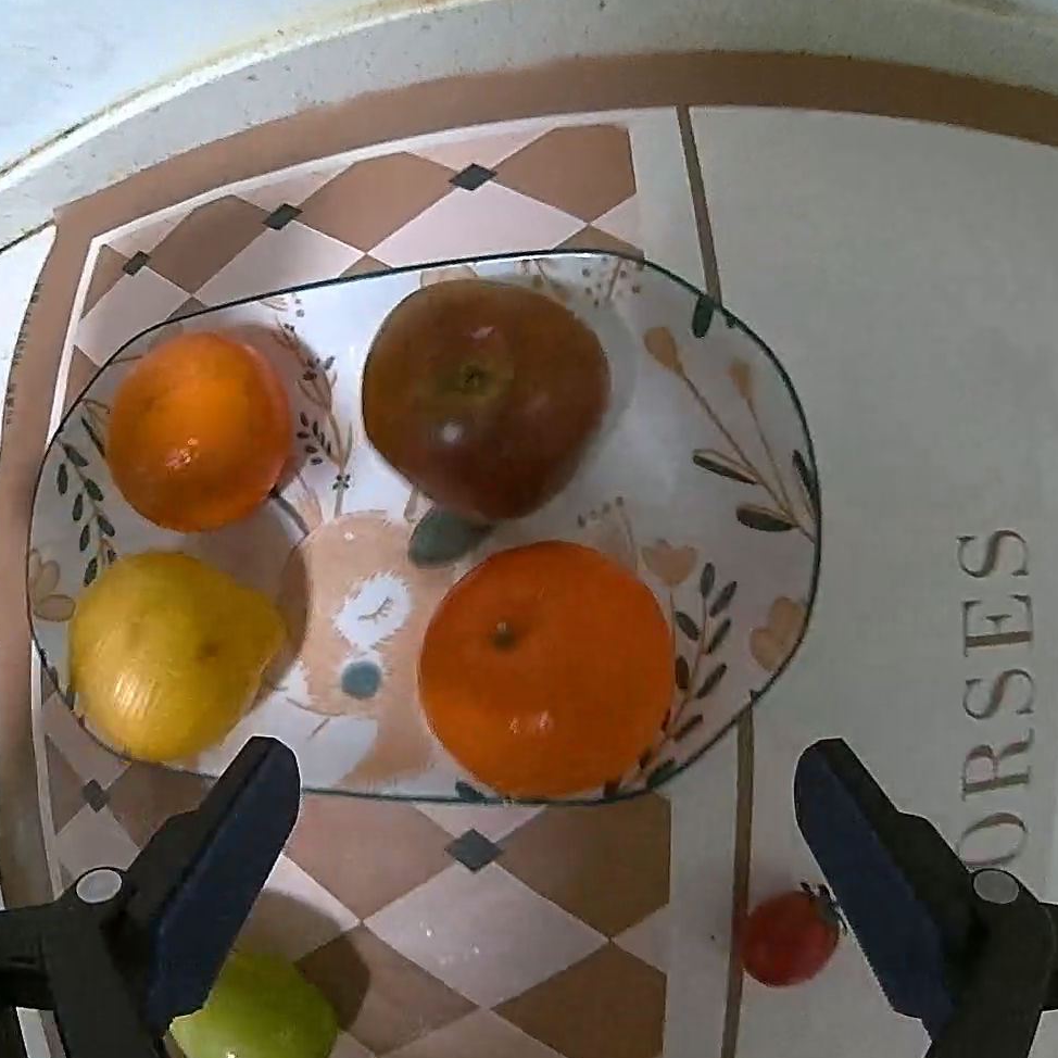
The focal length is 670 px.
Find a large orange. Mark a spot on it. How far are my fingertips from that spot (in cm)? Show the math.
Where the fingertips would meet: at (550, 746), depth ≈ 12.9 cm
Large orange: at (545, 678), depth ≈ 14.3 cm
Forward = object depth − fingertip depth = 14.3 − 12.9 = 1.4 cm
Right of the fingertips ≈ -0.1 cm
Down from the fingertips ≈ -1.1 cm
Straight-line distance = √(forward² + right² + down²) = √(1.4² + (-0.1)² + (-1.1)²) = 1.8 cm
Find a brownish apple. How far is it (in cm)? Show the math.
Location: (485, 383)
Edges: (375, 338), (586, 448)
Span in the image = √((586 − 375)² + (448 − 338)²) = 238 px
Physical span ≈ 5.8 cm
Depth = focal length × physical span / span in the image = 670 × 5.8 / 238 = 16.3 cm
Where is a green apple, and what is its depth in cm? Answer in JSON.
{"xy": [262, 1036], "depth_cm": 15.5}
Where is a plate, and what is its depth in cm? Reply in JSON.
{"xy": [696, 482], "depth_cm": 19.1}
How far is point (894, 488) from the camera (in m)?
0.192
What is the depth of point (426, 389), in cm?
15.0
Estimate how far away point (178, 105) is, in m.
0.222
